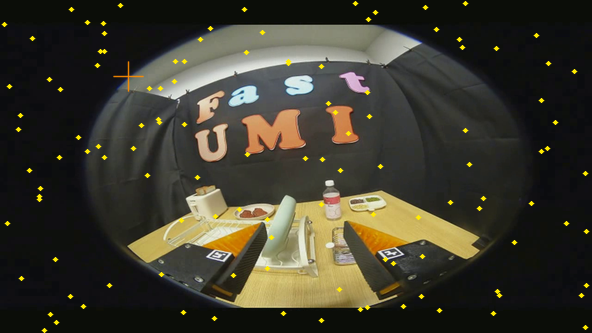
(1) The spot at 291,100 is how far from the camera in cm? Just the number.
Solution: 72.3
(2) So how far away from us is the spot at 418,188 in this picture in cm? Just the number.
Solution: 71.7
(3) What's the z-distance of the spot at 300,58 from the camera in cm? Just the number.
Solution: 70.6
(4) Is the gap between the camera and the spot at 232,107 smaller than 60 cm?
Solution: no
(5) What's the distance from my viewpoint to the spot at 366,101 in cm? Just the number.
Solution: 69.8
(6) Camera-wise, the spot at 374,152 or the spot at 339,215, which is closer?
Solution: spot at 339,215
